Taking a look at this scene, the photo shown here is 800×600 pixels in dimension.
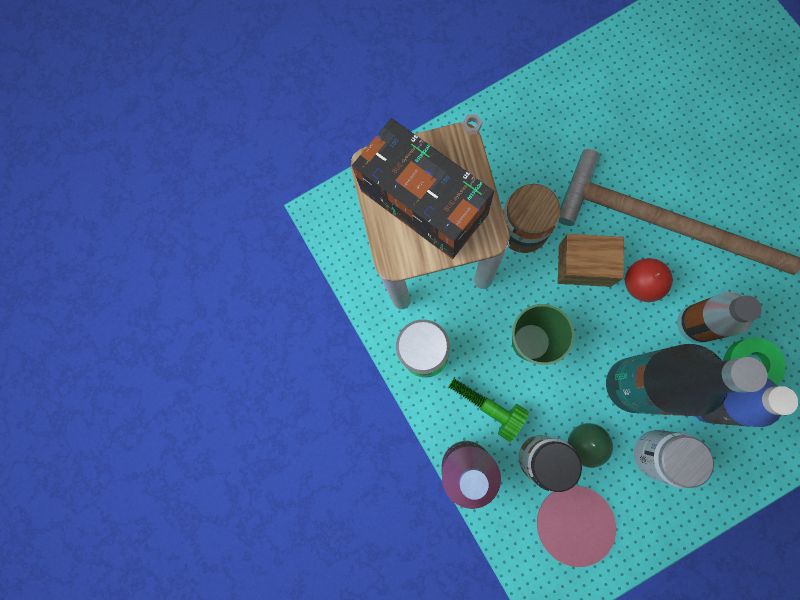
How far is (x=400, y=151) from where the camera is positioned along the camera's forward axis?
576 mm

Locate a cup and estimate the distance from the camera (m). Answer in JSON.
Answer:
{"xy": [542, 334], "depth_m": 0.810}

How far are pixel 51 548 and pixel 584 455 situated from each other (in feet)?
4.921

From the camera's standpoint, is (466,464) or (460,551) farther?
(460,551)

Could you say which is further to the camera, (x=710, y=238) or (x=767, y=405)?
(x=710, y=238)

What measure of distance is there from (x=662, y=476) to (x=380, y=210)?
46.1 centimetres

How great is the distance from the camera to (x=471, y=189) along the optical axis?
1.852 feet

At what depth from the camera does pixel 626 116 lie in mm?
862

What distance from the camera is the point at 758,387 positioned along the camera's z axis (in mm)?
496

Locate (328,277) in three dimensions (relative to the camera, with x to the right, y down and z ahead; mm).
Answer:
(-105, -33, 850)

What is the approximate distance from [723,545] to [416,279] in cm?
117.4

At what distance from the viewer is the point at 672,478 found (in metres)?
0.676

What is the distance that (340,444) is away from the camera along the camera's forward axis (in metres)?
1.547

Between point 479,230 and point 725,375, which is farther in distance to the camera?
point 479,230

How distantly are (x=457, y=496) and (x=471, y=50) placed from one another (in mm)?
1448

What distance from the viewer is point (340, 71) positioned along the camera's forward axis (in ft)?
5.704

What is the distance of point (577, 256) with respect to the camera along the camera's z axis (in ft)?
2.532

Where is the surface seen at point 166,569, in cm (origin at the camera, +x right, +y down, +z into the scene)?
(-61.3, 70.8, 152.2)
